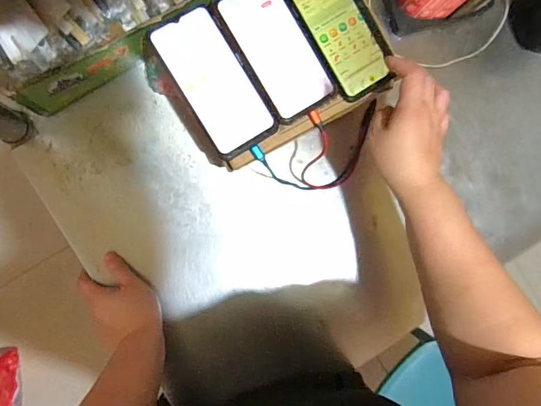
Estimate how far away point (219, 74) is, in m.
0.443
